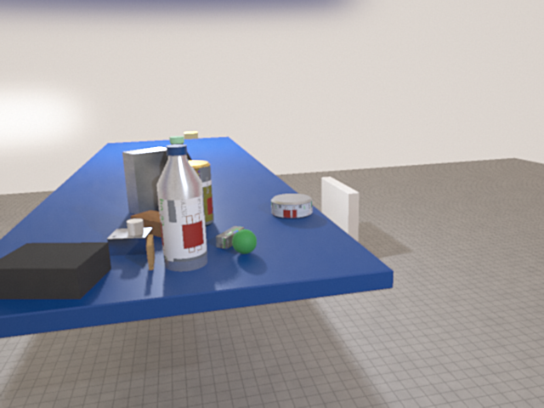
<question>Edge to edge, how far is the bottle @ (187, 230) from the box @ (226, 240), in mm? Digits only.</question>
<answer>45</answer>
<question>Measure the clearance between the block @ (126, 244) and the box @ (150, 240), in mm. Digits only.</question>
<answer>21</answer>
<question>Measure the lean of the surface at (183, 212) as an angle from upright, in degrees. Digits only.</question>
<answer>0</answer>
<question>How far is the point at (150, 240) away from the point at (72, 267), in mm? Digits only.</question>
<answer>130</answer>
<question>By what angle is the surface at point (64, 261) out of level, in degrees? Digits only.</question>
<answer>0</answer>
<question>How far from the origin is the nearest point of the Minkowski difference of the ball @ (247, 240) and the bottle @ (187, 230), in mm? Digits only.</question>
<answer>44</answer>
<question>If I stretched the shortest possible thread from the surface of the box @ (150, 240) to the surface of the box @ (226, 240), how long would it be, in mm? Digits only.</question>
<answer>102</answer>
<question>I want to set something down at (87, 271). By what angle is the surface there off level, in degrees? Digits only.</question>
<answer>90</answer>
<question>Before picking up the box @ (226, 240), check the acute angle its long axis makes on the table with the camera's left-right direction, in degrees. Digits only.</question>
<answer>65</answer>
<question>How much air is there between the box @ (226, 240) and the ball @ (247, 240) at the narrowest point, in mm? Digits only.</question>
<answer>18</answer>
